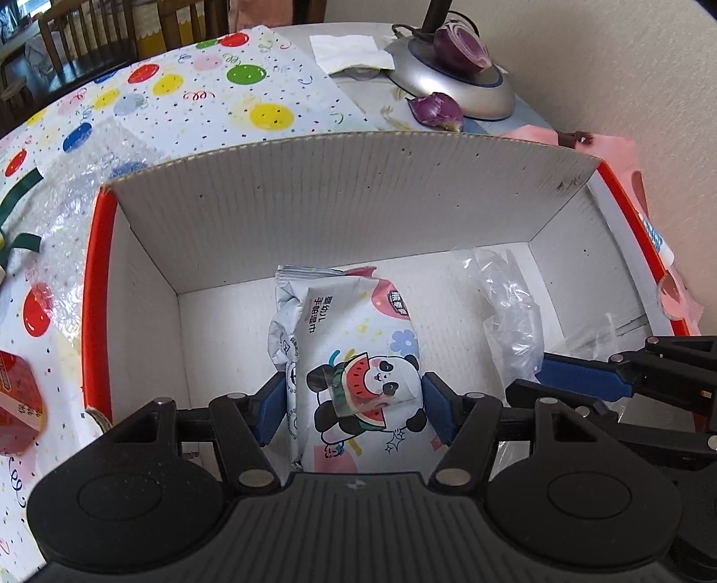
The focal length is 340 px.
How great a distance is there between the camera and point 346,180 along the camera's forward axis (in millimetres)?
141

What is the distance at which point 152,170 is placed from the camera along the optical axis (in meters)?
0.10

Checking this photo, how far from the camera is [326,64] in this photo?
0.30m

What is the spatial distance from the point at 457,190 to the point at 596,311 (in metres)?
0.13

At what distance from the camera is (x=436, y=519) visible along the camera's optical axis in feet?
0.15

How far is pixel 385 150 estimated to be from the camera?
131 mm

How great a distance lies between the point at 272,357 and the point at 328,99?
0.847ft

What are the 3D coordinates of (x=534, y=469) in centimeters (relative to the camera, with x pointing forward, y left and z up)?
(5.4, -3.6, -3.4)

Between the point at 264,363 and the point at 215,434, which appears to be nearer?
the point at 215,434

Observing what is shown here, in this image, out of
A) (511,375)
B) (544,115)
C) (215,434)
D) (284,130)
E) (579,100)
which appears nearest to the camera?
(215,434)

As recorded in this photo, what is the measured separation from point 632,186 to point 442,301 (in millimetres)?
323

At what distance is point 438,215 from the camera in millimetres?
186

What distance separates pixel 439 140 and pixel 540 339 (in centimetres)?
10.7

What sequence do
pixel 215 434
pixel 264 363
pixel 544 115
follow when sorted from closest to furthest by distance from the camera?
pixel 215 434
pixel 264 363
pixel 544 115

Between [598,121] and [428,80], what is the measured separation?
0.26m

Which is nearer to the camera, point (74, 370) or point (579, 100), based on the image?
point (74, 370)

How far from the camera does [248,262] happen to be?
0.18 m

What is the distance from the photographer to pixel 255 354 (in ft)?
0.60

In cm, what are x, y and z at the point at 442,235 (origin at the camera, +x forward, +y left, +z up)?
(20.8, -5.6, 4.0)

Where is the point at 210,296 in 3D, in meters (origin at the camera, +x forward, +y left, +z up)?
(0.191, 0.088, 0.001)

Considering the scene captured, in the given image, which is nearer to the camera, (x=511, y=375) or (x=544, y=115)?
(x=511, y=375)

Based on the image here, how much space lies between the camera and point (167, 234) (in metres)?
0.14

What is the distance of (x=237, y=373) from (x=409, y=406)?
4.00 inches
